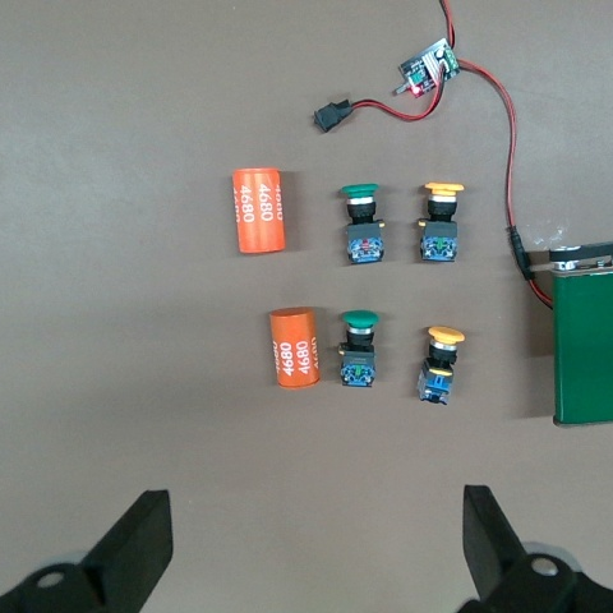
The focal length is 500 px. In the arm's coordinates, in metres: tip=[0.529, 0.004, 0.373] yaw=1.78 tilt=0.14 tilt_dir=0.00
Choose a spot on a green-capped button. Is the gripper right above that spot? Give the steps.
Green-capped button: at (360, 319)
Where the gripper would land: (351, 291)
Offset right in the picture ≈ 0.010 m
Offset up in the picture ≈ -0.025 m
Picture right, in the arm's axes = (cos(yaw), sin(yaw)) = (cos(1.78), sin(1.78)) = (-0.208, 0.978)
Picture up, in the arm's axes = (-sin(yaw), cos(yaw)) = (-0.978, -0.208)
Move = offset right × picture right + offset up × picture up = 0.010 × (-0.208, 0.978) + (-0.025) × (-0.978, -0.208) = (0.022, 0.015) m
Goal = tip + move = (0.529, 0.004) + (0.022, 0.015) = (0.551, 0.019) m
Length of the move = √(0.022² + 0.015²) = 0.027 m
Lined up (within 0.02 m)? 0.027 ≥ 0.02, so no
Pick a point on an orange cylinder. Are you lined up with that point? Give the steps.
Orange cylinder: at (258, 192)
Where the gripper would land: (351, 291)
Offset right in the picture ≈ -0.086 m
Offset up in the picture ≈ 0.107 m
Picture right, in the arm's axes = (cos(yaw), sin(yaw)) = (cos(1.78), sin(1.78)) = (-0.208, 0.978)
Picture up, in the arm's axes = (-sin(yaw), cos(yaw)) = (-0.978, -0.208)
Move = offset right × picture right + offset up × picture up = -0.086 × (-0.208, 0.978) + 0.107 × (-0.978, -0.208) = (-0.087, -0.106) m
Goal = tip + move = (0.529, 0.004) + (-0.087, -0.106) = (0.442, -0.102) m
Length of the move = √((-0.087)² + (-0.106)²) = 0.137 m
Lined up (within 0.02 m)? 0.137 ≥ 0.02, so no
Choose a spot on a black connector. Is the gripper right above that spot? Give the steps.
Black connector: at (328, 115)
Where the gripper would land: (351, 291)
Offset right in the picture ≈ -0.018 m
Offset up in the picture ≈ 0.180 m
Picture right, in the arm's axes = (cos(yaw), sin(yaw)) = (cos(1.78), sin(1.78)) = (-0.208, 0.978)
Picture up, in the arm's axes = (-sin(yaw), cos(yaw)) = (-0.978, -0.208)
Move = offset right × picture right + offset up × picture up = -0.018 × (-0.208, 0.978) + 0.180 × (-0.978, -0.208) = (-0.172, -0.055) m
Goal = tip + move = (0.529, 0.004) + (-0.172, -0.055) = (0.357, -0.051) m
Length of the move = √((-0.172)² + (-0.055)²) = 0.181 m
Lined up (within 0.02 m)? 0.181 ≥ 0.02, so no
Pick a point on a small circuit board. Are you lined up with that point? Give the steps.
Small circuit board: at (422, 69)
Where the gripper would land: (351, 291)
Offset right in the picture ≈ 0.075 m
Offset up in the picture ≈ 0.221 m
Picture right, in the arm's axes = (cos(yaw), sin(yaw)) = (cos(1.78), sin(1.78)) = (-0.208, 0.978)
Picture up, in the arm's axes = (-sin(yaw), cos(yaw)) = (-0.978, -0.208)
Move = offset right × picture right + offset up × picture up = 0.075 × (-0.208, 0.978) + 0.221 × (-0.978, -0.208) = (-0.232, 0.027) m
Goal = tip + move = (0.529, 0.004) + (-0.232, 0.027) = (0.297, 0.031) m
Length of the move = √((-0.232)² + 0.027²) = 0.234 m
Lined up (within 0.02 m)? 0.234 ≥ 0.02, so no
